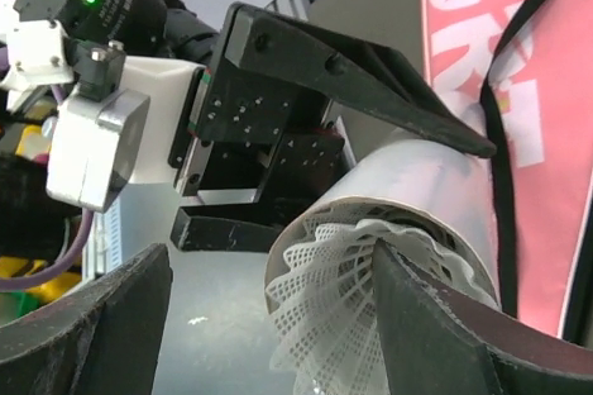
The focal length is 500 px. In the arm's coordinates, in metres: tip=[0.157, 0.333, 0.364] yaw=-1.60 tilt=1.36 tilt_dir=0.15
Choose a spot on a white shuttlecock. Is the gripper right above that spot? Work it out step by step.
White shuttlecock: pixel (325, 314)
Where the gripper would land: (292, 259)
Error right in the image ~ 0.003 m
Error up in the image ~ -0.016 m
Image right, in the arm's axes = (cos(yaw), sin(yaw)) = (cos(-1.60), sin(-1.60)) = (-0.029, -1.000)
Image up, in the arm's axes = (-sin(yaw), cos(yaw)) = (1.000, -0.029)
Move = error right * image right + error up * image up = 0.003 * (-0.029, -1.000) + (-0.016) * (1.000, -0.029) = (-0.016, -0.003) m
Goal = tip + move = (0.157, 0.333) + (-0.016, -0.003) = (0.141, 0.330) m
Distance to move = sqrt((-0.016)**2 + (-0.003)**2) = 0.016 m
Lined up (within 0.02 m)? 0.016 < 0.02, so yes
